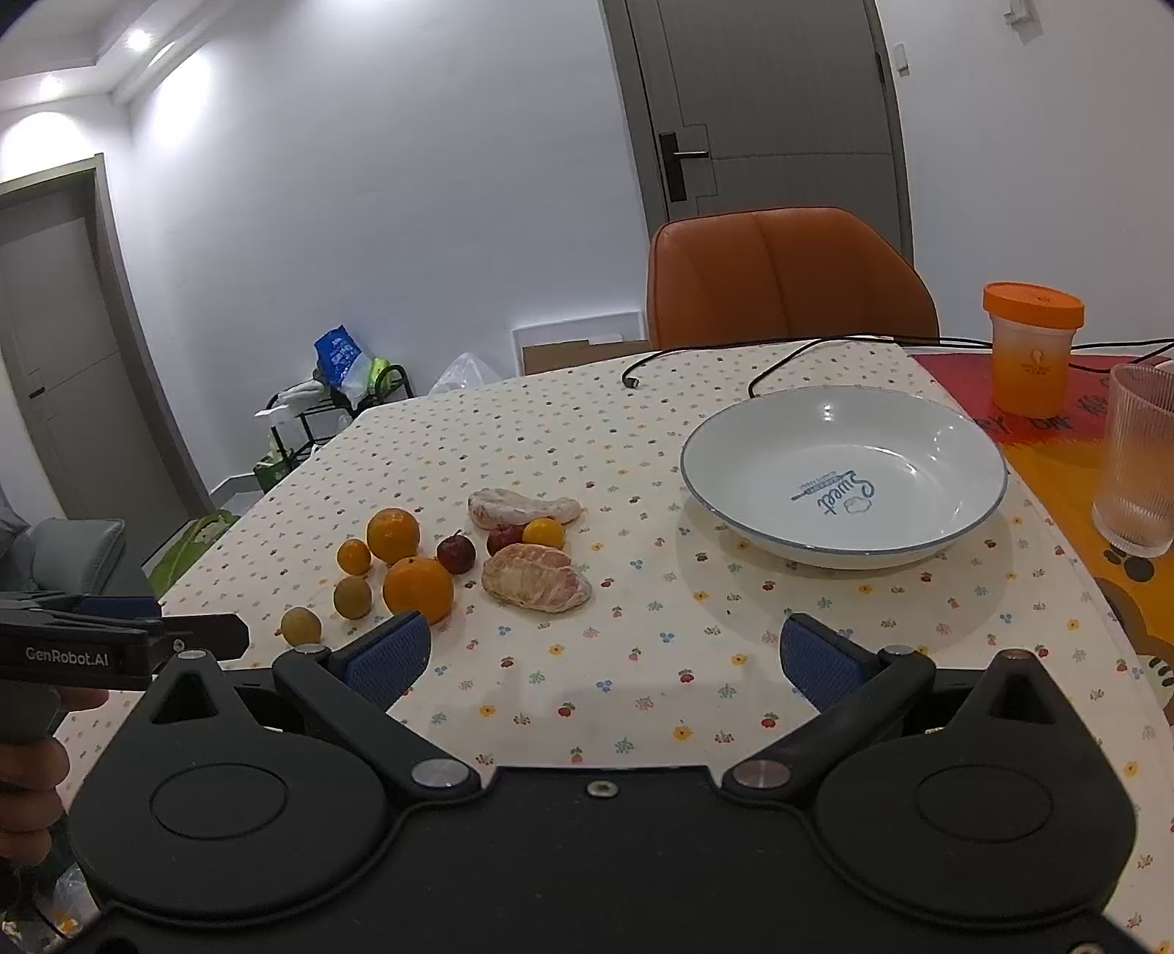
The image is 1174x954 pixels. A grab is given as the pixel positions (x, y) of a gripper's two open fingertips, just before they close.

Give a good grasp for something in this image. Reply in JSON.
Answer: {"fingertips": [[331, 608], [384, 604]]}

